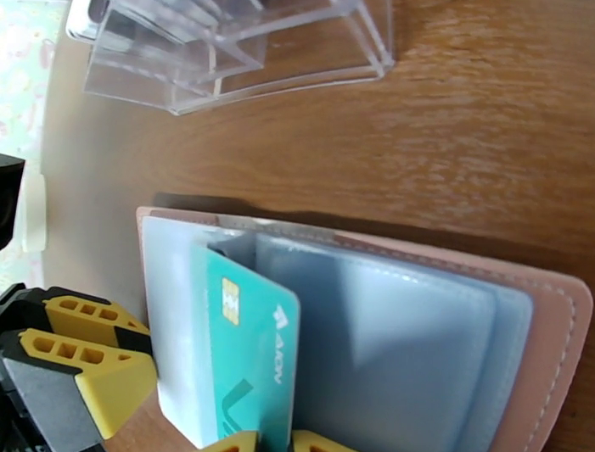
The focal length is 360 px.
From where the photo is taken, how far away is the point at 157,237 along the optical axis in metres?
0.130

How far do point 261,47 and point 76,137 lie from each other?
247 mm

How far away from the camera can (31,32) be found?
44.9cm

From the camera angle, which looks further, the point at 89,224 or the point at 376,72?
the point at 89,224

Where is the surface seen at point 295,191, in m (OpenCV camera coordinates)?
(0.000, -0.009, 0.096)

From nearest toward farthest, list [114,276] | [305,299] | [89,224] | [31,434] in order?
[305,299] < [31,434] < [114,276] < [89,224]

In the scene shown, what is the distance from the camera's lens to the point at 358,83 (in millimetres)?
80

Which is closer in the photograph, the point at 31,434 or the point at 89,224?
the point at 31,434

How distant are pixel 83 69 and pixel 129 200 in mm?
192

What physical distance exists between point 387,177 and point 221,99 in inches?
2.62

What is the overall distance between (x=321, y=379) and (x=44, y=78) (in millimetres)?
719

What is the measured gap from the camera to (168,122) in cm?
14.2

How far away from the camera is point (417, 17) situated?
6.8cm

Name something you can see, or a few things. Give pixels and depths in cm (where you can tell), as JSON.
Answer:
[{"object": "teal credit card", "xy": [249, 348], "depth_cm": 8.3}, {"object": "clear rack", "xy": [232, 52]}]

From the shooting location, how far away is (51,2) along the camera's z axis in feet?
1.492

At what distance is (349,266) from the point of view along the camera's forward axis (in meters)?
0.079

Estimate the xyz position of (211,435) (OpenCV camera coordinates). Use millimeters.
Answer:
(-32, 79, 116)

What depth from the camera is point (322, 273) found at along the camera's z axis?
0.084 m
